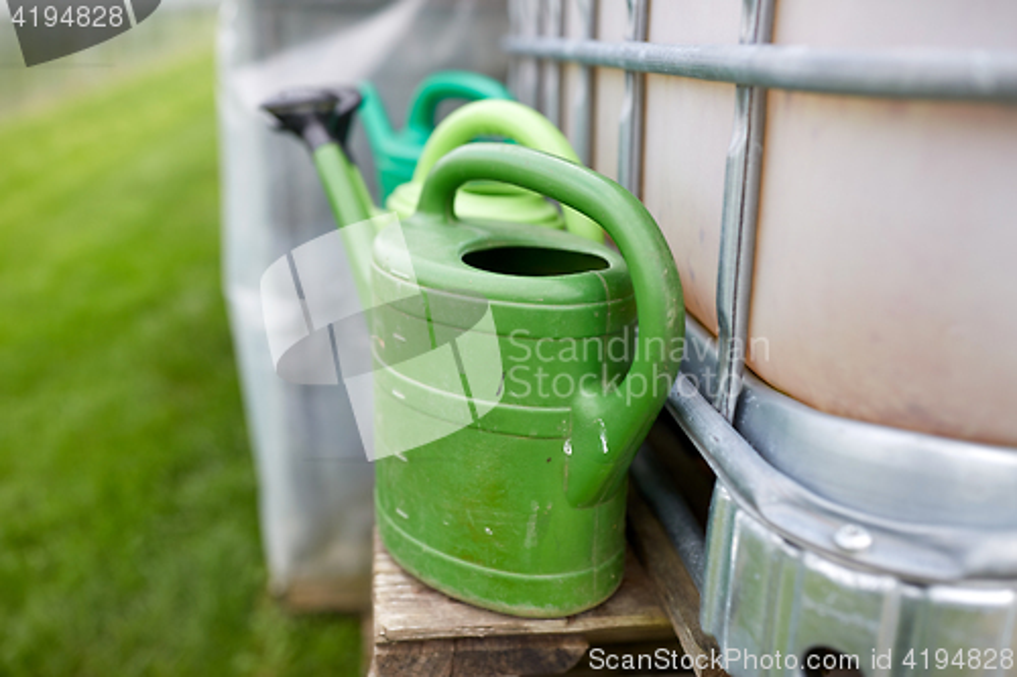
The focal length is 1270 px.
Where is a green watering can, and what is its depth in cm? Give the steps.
Pixel: (507, 373)
Opposite edges: (466, 149), (552, 617)
Span in pixels = √((552 − 466)² + (617 − 149)²) = 476 px
Real span ≈ 37.1 cm
Distance = focal length × real span ÷ span in pixels = 1270 × 37.1 ÷ 476 = 99.0 cm
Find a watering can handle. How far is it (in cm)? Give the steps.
Pixel: (653, 297)
Opposite edges: (531, 151), (641, 440)
Span in pixels = √((641 − 531)² + (440 − 151)²) = 309 px
Real span ≈ 22.9 cm
Distance = focal length × real span ÷ span in pixels = 1270 × 22.9 ÷ 309 = 94.1 cm
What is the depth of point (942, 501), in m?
0.793
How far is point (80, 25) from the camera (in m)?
1.385
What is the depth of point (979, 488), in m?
0.786
